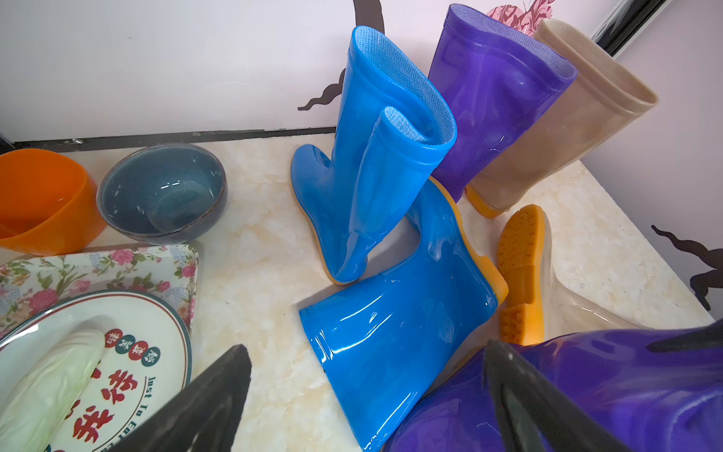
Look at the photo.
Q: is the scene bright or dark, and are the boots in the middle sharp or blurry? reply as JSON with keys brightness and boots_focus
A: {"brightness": "bright", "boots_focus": "sharp"}
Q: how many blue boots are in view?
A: two blue boots
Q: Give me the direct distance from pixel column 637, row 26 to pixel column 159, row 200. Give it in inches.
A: 39.7 inches
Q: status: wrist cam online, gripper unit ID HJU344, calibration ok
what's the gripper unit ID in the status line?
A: HJU344
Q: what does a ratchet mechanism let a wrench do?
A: turn freely one way, drive the other
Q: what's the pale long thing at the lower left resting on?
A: It's resting on a white plate with red markings.
